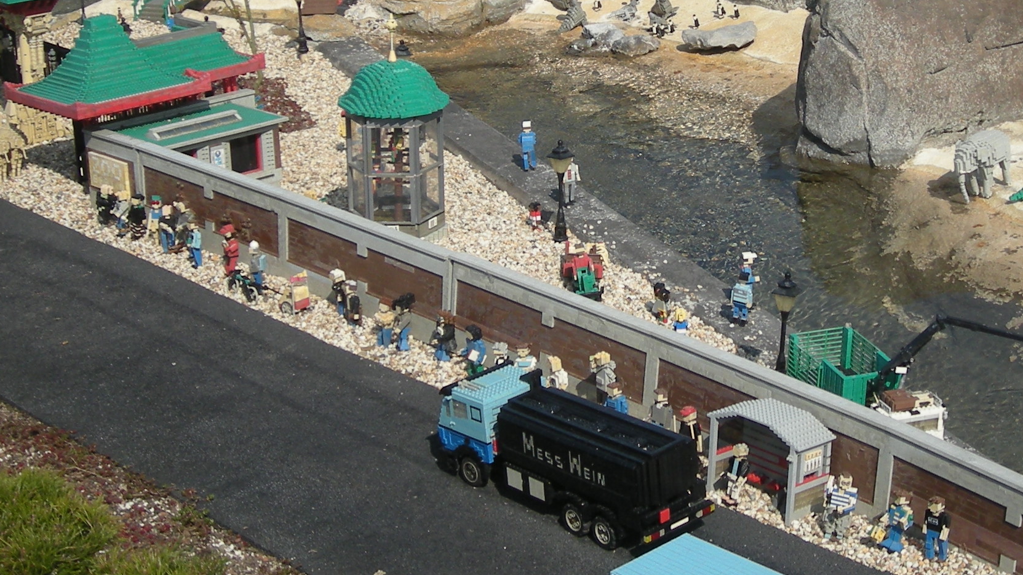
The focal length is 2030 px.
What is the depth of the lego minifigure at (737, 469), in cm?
292.3
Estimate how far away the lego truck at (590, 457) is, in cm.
292.7
